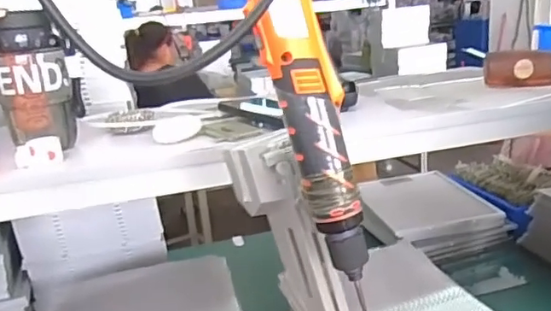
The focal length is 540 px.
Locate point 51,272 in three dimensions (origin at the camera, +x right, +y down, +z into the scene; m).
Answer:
(-0.418, 0.220, 1.025)

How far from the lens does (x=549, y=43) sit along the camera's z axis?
0.880m

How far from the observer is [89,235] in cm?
103.2

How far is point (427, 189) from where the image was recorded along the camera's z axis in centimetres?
138.1

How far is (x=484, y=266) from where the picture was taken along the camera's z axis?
1.260 metres

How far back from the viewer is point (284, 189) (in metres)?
0.404

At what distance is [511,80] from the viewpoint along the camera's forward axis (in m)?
0.757

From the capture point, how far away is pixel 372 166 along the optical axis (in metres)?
2.893

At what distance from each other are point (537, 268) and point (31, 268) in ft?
3.636

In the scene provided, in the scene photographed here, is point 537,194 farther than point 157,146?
Yes

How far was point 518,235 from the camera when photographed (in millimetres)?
1232

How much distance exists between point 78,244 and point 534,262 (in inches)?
40.24

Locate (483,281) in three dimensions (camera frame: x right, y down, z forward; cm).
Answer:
(49.9, 30.2, 124.8)

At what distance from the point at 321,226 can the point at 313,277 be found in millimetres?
74

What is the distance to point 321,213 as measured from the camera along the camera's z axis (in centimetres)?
35.4

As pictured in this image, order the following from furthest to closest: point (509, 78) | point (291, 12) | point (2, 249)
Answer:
point (2, 249), point (509, 78), point (291, 12)

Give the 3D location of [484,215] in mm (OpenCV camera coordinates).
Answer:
(493, 142, 1237)

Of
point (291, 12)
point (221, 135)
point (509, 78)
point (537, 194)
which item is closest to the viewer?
point (291, 12)

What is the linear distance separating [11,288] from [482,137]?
853 mm

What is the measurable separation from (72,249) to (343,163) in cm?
81.1

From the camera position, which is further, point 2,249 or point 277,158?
point 2,249

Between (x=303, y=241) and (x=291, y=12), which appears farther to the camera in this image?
(x=303, y=241)

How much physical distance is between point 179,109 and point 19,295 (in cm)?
51.9
